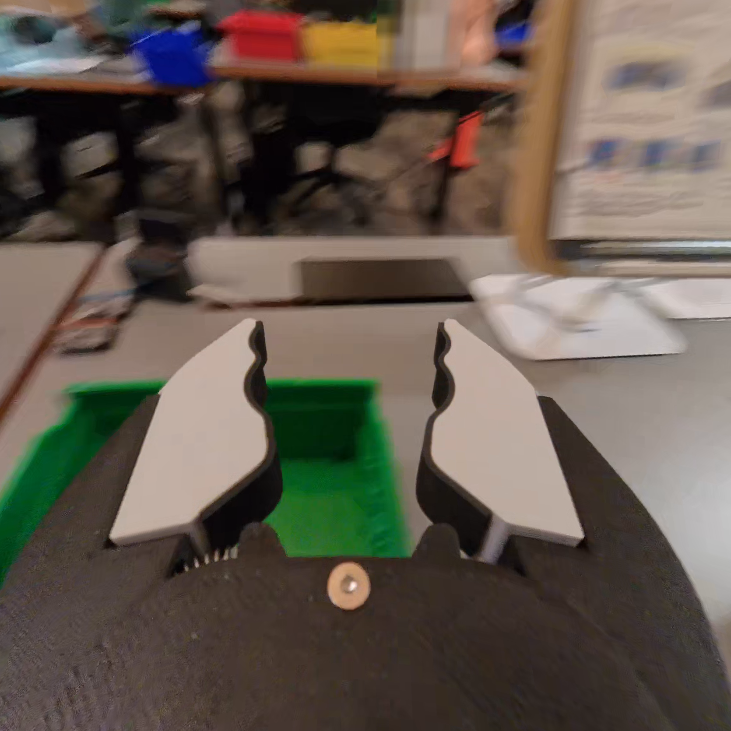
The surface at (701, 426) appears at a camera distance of fifteen inches.
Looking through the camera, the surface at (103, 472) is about three inches away.
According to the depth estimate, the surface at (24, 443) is twelve inches from the camera.
